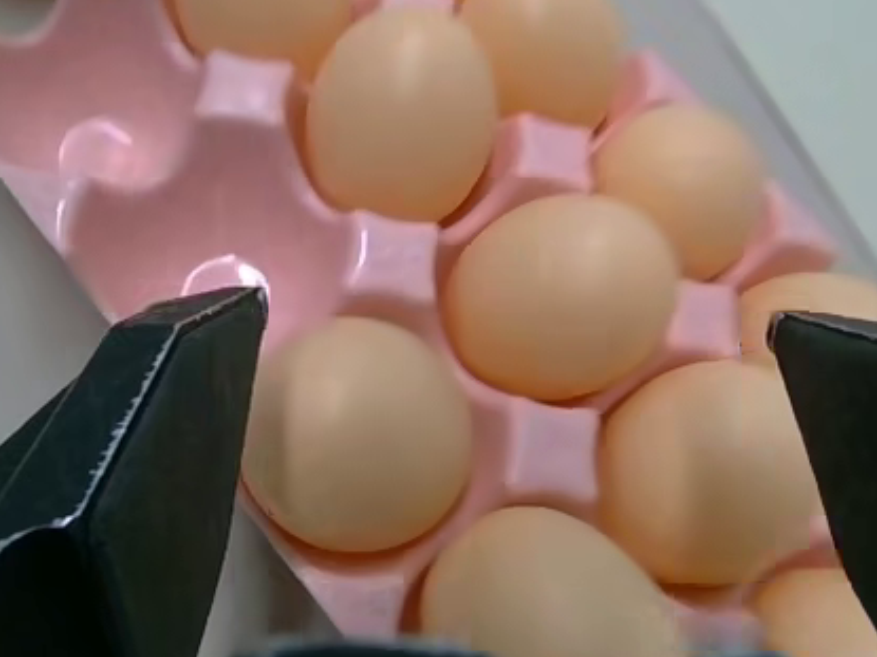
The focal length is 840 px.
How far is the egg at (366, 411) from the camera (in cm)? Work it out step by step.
Actual size ≈ 3.6 cm
Edges: (340, 553), (383, 322)
Size in the image = √((383 − 340)² + (553 − 322)²) = 235 px
Distance from the camera = focal length × actual size ÷ size in the image = 840 × 3.6 ÷ 235 = 12.9 cm
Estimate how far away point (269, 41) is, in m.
0.170
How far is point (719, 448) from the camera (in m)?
0.145
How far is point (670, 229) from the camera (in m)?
0.171
